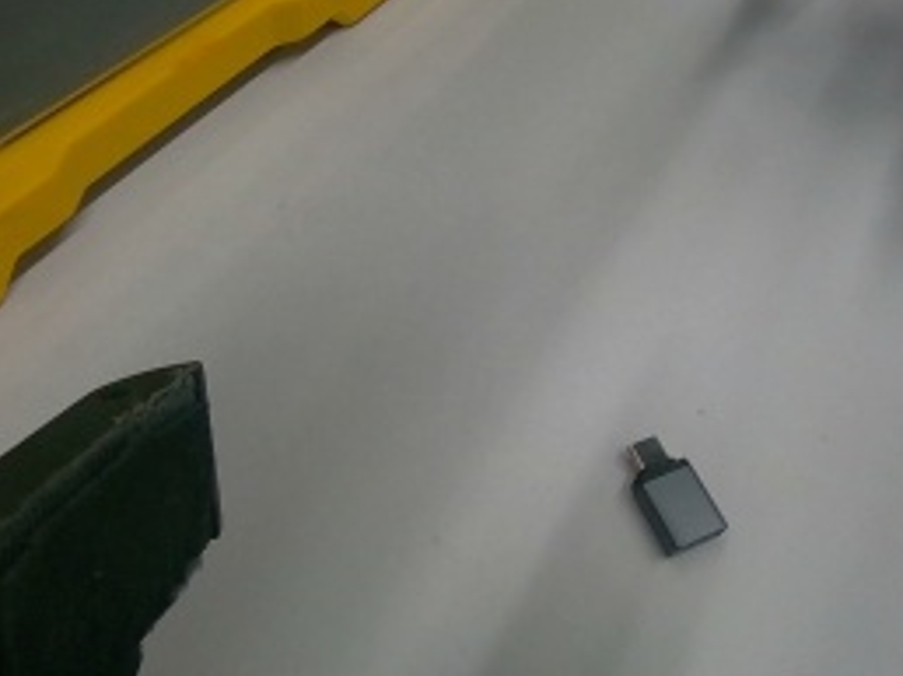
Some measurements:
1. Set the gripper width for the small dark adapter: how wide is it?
0.015 m
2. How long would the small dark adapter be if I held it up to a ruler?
0.025 m
